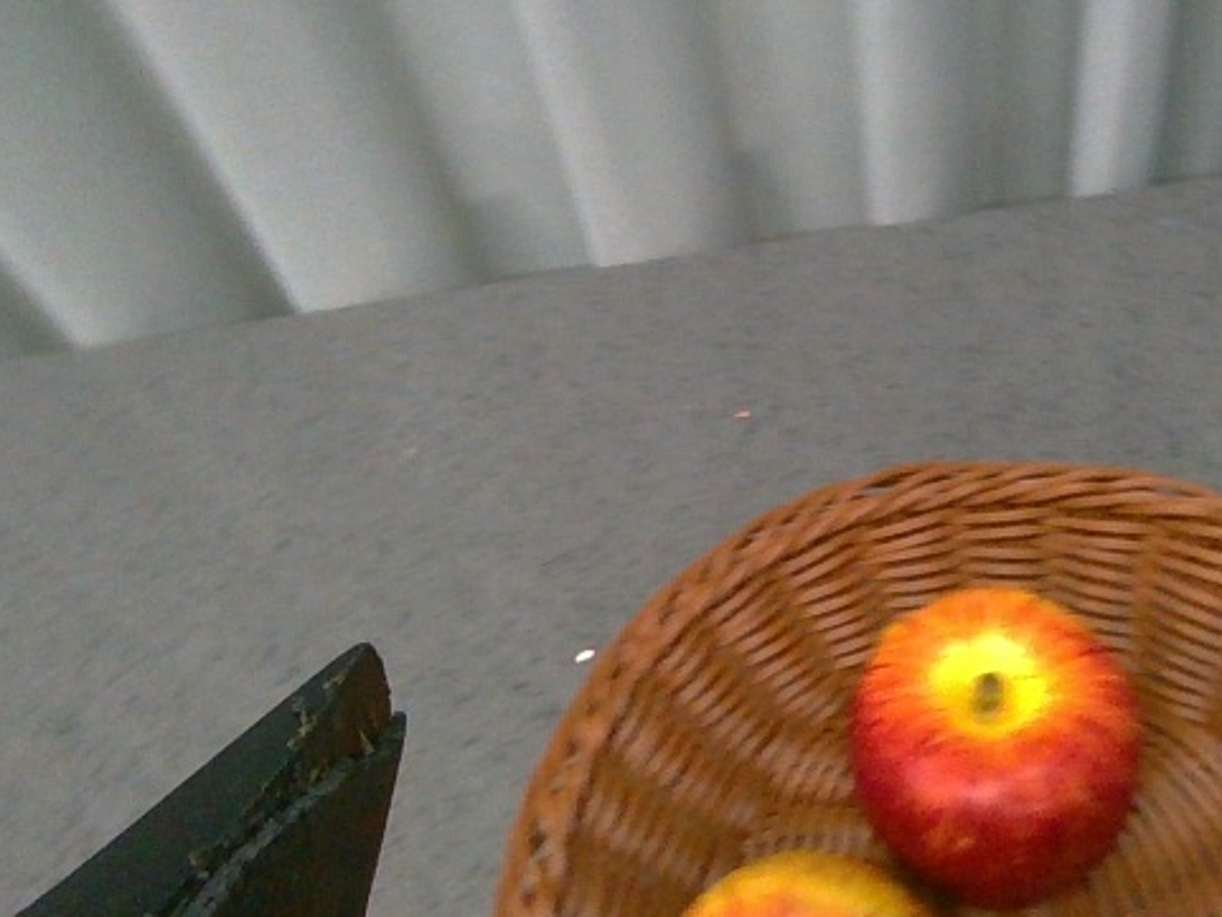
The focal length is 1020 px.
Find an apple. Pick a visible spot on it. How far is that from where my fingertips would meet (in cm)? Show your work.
Where the fingertips would meet: pixel (790, 660), depth ≈ 10.2 cm
Apple: pixel (997, 717), depth ≈ 22.6 cm
Ahead = object depth − fingertip depth = 22.6 − 10.2 = 12.4 cm
Right of the fingertips ≈ 5.7 cm
Down from the fingertips ≈ 3.9 cm
Straight-line distance = √(ahead² + right² + down²) = √(12.4² + 5.7² + 3.9²) = 14.2 cm
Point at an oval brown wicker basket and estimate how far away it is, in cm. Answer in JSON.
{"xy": [697, 750], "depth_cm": 28.1}
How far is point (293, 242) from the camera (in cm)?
50.7
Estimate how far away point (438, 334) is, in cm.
50.6
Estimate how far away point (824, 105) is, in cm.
49.3
